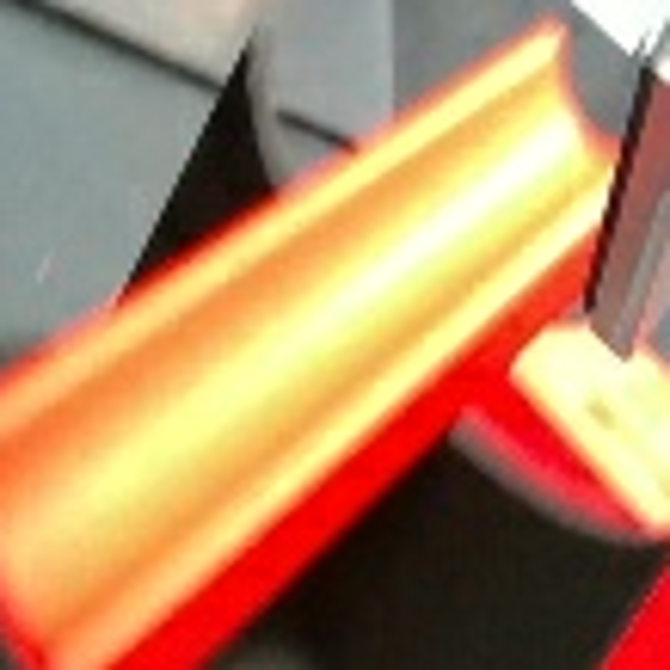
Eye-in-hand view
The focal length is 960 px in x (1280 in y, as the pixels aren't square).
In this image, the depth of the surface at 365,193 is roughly 18.2 centimetres.
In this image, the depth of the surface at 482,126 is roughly 20.0 centimetres.
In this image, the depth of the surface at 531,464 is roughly 28.4 centimetres.
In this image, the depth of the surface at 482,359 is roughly 17.9 centimetres.
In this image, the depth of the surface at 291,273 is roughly 17.0 centimetres.
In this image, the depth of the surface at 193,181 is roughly 21.7 centimetres.
